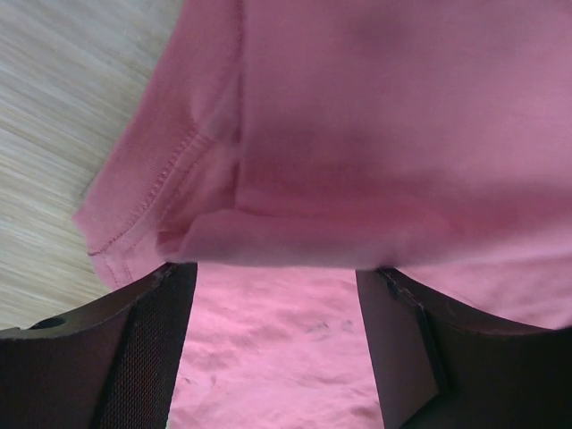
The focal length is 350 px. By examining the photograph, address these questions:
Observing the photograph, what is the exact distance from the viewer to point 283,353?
0.712 feet

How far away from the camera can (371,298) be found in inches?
4.99

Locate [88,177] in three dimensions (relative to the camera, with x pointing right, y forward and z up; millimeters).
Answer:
(-76, 133, 15)

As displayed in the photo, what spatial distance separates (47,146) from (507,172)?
16.7 centimetres

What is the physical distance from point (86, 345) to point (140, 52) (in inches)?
3.21

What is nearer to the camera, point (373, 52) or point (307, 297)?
point (373, 52)

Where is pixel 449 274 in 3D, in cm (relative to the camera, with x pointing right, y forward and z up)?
(7.6, 16.4, -2.7)

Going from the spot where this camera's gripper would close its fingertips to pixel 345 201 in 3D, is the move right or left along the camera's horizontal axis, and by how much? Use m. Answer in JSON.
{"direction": "right", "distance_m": 0.026}

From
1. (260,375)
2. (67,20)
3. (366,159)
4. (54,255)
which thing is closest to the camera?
(67,20)

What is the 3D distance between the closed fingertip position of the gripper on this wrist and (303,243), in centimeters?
1.8

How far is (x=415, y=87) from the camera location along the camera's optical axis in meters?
0.108

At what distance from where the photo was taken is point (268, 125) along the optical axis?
116mm

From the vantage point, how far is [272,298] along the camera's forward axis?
179mm

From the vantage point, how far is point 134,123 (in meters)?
0.117

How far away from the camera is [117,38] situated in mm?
100

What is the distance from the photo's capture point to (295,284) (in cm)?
17.1

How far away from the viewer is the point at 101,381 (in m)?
0.069

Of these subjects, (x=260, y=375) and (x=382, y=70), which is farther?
(x=260, y=375)

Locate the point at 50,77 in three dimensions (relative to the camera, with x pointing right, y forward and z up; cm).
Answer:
(-7.3, 10.7, 4.3)

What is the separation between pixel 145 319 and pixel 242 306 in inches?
3.76

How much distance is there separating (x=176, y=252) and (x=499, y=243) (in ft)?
0.433

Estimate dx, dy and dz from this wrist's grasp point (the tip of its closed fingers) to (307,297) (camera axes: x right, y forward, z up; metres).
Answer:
(0.014, 0.029, -0.023)

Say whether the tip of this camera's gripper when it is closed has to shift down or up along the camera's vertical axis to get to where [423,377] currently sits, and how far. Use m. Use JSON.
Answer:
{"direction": "down", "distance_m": 0.020}

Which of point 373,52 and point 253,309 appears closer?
point 373,52

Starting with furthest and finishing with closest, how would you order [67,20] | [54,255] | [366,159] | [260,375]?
[260,375] > [54,255] > [366,159] > [67,20]

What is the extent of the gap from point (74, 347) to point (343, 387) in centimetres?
23.0

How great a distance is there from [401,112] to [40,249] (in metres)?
0.166
